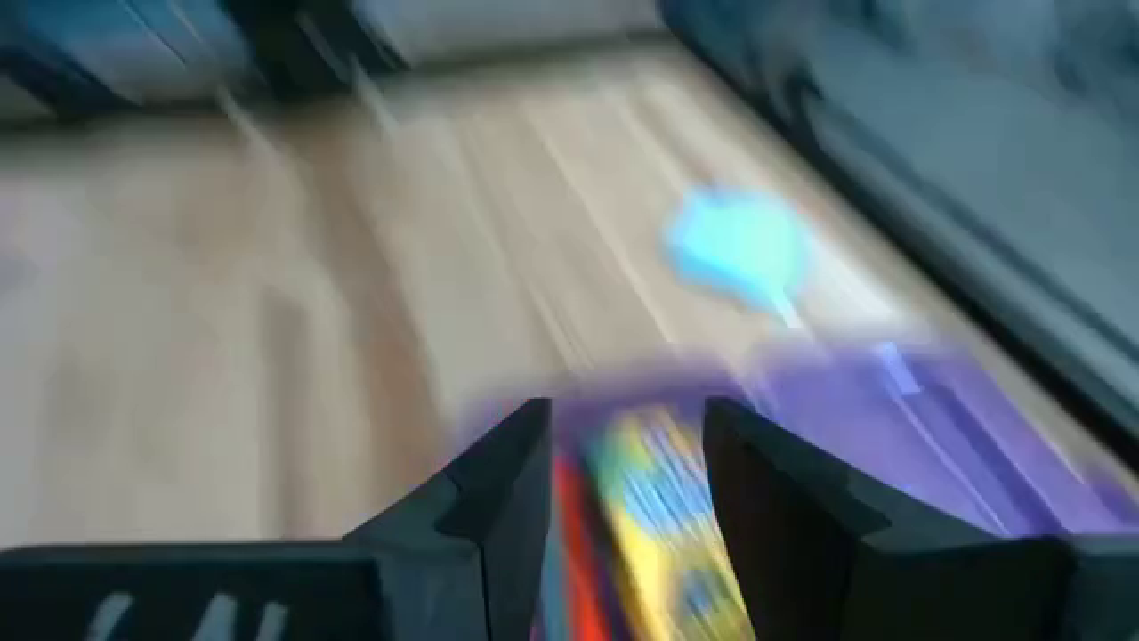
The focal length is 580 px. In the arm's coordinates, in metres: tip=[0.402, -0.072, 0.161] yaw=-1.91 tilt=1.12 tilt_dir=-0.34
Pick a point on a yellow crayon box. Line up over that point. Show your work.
Yellow crayon box: pixel (662, 504)
Where the gripper would land: below the image
Gap right in the image ≈ 0.031 m
Gap up in the image ≈ 0.065 m
Image right, in the arm's axes = (cos(yaw), sin(yaw)) = (cos(-1.91), sin(-1.91)) = (-0.333, -0.943)
Image up, in the arm's axes = (-sin(yaw), cos(yaw)) = (0.943, -0.333)
Move = gap right · image right + gap up · image up = 0.031 · (-0.333, -0.943) + 0.065 · (0.943, -0.333) = (0.051, -0.051) m
Goal = tip + move = (0.402, -0.072) + (0.051, -0.051) = (0.453, -0.123) m
Length of the move = √(0.051² + (-0.051)²) = 0.072 m
Lined up before moving (within 0.02 m)? 0.072 ≥ 0.02, so no
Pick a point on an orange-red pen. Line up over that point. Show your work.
Orange-red pen: pixel (579, 533)
Where the gripper would land: below the image
Gap right in the image ≈ -0.009 m
Gap up in the image ≈ 0.051 m
Image right, in the arm's axes = (cos(yaw), sin(yaw)) = (cos(-1.91), sin(-1.91)) = (-0.333, -0.943)
Image up, in the arm's axes = (-sin(yaw), cos(yaw)) = (0.943, -0.333)
Move = gap right · image right + gap up · image up = -0.009 · (-0.333, -0.943) + 0.051 · (0.943, -0.333) = (0.051, -0.008) m
Goal = tip + move = (0.402, -0.072) + (0.051, -0.008) = (0.453, -0.080) m
Length of the move = √(0.051² + (-0.008)²) = 0.052 m
Lined up before moving (within 0.02 m)? 0.052 ≥ 0.02, so no
